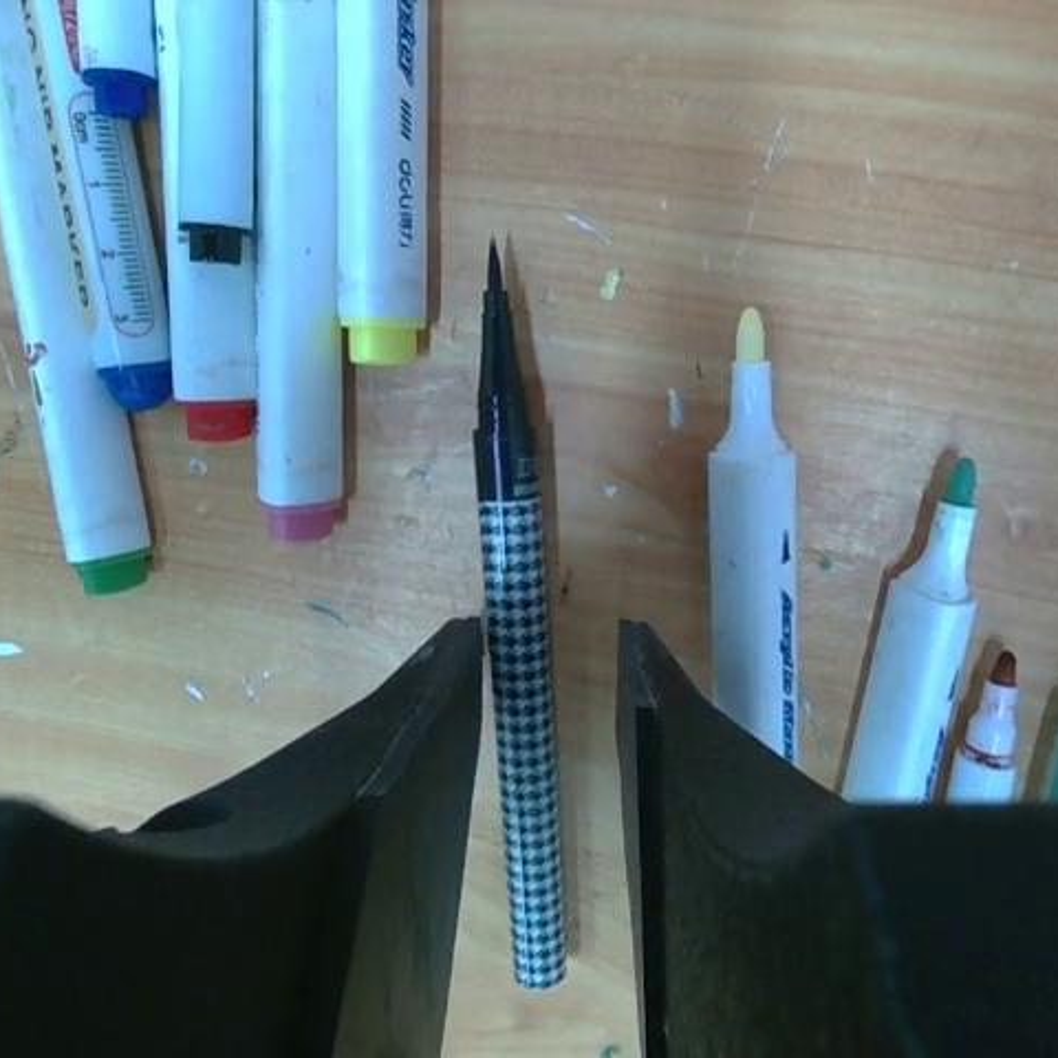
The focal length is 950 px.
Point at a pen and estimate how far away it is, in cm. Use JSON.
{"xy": [501, 439], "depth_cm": 14.1}
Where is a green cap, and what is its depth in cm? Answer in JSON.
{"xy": [111, 574], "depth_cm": 15.5}
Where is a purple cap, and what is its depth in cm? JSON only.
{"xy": [300, 523], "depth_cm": 14.8}
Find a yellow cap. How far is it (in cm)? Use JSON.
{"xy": [384, 340], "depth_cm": 14.0}
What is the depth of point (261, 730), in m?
0.166
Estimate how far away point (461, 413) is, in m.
0.149
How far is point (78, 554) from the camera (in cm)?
15.1
